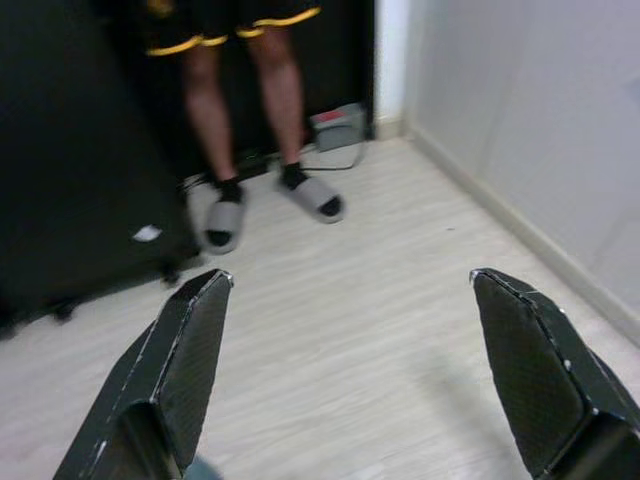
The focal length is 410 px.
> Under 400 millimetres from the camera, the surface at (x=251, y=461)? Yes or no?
no
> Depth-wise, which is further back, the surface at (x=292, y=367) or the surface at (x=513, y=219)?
the surface at (x=513, y=219)
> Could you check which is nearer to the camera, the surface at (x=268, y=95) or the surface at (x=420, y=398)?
the surface at (x=420, y=398)
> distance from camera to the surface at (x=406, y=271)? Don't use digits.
one thousand thirty-two millimetres
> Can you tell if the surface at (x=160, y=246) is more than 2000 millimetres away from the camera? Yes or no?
no
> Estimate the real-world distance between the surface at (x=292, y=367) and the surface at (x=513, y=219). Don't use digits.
seven hundred three millimetres
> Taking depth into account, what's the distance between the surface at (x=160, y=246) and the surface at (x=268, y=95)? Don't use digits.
four hundred eighty-one millimetres
